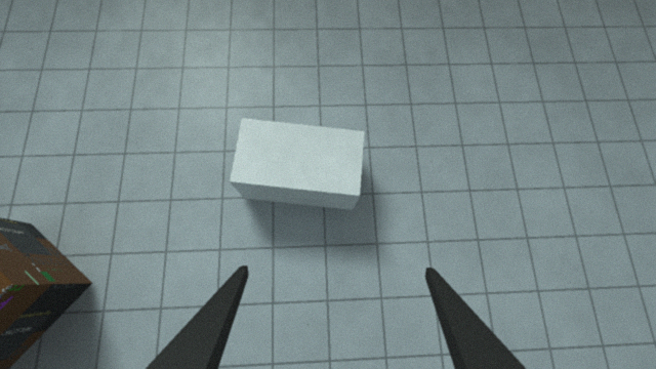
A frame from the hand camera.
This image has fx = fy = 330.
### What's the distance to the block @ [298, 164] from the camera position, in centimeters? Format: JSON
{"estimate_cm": 19.9}

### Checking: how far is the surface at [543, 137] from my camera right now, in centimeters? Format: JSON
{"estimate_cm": 25.7}

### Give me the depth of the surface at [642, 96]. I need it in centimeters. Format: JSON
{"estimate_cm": 27.0}

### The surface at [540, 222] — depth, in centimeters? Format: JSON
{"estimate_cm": 23.8}

